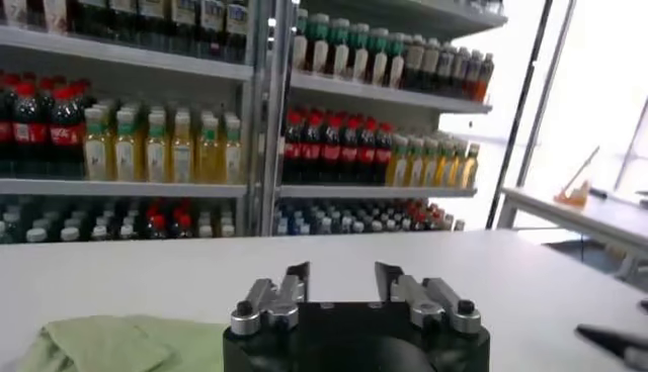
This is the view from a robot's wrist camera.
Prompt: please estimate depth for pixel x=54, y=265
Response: 0.40 m

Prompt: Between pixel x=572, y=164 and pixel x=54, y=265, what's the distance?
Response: 3.15 m

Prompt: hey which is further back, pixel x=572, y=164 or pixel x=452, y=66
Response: Pixel x=572, y=164

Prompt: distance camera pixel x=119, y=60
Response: 0.85 m

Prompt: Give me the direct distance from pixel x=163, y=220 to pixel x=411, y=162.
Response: 0.89 m

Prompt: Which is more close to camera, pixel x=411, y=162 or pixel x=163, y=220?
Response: Pixel x=163, y=220

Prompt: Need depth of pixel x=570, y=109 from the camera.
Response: 2.38 m

